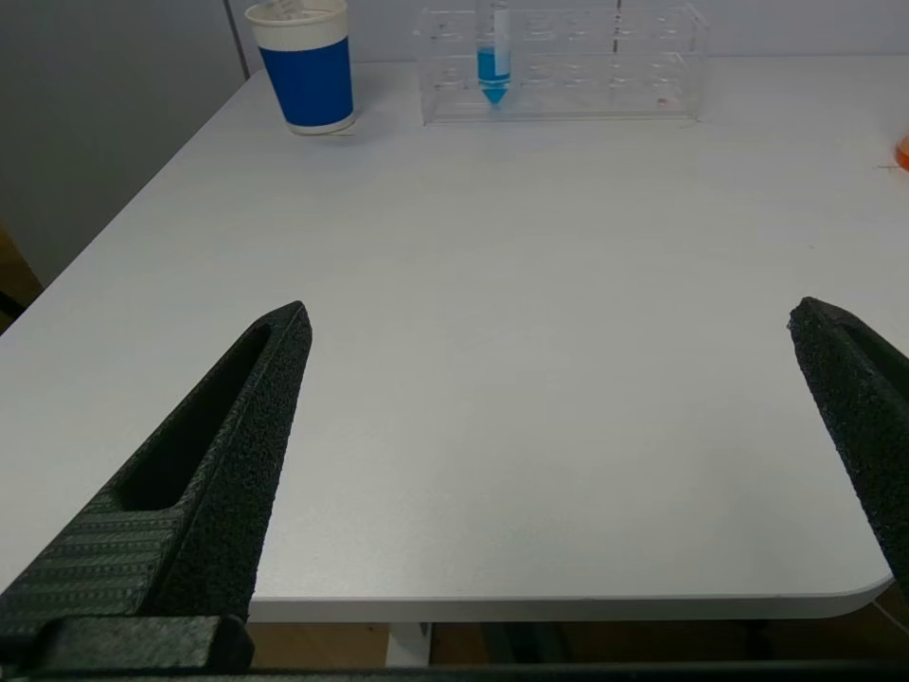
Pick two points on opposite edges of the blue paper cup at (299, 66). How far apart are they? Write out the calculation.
Real size ≈ 6.6 cm
Edge pixels: (266, 69), (349, 63)
Apparent size = sqrt((349 - 266)^2 + (69 - 63)^2) = 83 px
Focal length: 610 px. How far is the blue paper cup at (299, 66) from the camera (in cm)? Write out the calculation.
Distance = focal length * real size / apparent size = 610 * 6.6 / 83 = 48.5 cm
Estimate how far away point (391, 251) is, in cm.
38.5
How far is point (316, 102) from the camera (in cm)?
50.5
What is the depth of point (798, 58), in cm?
64.3
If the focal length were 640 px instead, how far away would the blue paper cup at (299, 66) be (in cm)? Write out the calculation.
Distance = focal length * real size / apparent size = 640 * 6.6 / 83 = 50.9 cm
